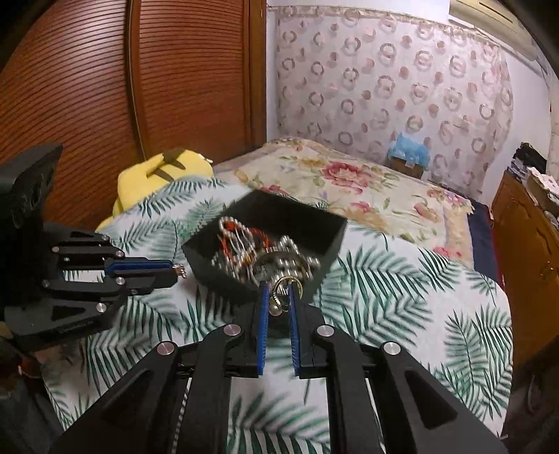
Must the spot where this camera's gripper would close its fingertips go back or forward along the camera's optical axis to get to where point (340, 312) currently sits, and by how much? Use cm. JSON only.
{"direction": "forward", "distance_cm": 7.4}

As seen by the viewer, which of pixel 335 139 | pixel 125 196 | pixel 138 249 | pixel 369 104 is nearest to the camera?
pixel 138 249

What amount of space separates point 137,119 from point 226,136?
57.1 centimetres

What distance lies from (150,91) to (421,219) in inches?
50.16

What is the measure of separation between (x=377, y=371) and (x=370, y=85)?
81.05 inches

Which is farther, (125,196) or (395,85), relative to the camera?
(395,85)

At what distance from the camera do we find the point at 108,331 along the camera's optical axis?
17.0cm

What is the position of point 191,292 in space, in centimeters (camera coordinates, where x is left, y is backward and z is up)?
(9.8, -22.3, -6.4)

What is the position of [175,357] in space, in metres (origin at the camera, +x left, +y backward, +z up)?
(0.037, -0.062, -0.044)

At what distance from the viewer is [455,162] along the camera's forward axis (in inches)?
52.14

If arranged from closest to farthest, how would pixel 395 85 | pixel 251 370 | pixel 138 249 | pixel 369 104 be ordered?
pixel 251 370 < pixel 138 249 < pixel 395 85 < pixel 369 104

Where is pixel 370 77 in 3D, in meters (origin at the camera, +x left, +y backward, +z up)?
(-0.792, -1.358, 1.370)

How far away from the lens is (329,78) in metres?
1.545

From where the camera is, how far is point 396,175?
1.083 meters

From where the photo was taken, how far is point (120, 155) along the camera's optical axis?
67.1 centimetres

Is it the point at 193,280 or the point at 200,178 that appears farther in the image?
the point at 200,178

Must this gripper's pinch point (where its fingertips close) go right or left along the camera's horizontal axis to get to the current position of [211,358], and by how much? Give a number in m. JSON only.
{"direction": "left", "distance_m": 0.024}

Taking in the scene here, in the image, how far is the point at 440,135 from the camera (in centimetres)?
131.2

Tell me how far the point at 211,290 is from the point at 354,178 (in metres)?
1.015

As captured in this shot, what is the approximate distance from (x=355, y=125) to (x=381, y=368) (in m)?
2.083

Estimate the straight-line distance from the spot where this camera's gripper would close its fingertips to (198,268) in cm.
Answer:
11.2

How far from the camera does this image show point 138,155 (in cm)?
74.9

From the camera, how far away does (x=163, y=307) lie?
20.6cm

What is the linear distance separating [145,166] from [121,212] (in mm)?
174

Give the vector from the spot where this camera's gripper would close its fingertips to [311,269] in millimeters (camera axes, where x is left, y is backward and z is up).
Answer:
(-34, -93, 2)

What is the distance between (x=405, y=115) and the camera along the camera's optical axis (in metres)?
1.412

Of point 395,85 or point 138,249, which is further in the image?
point 395,85
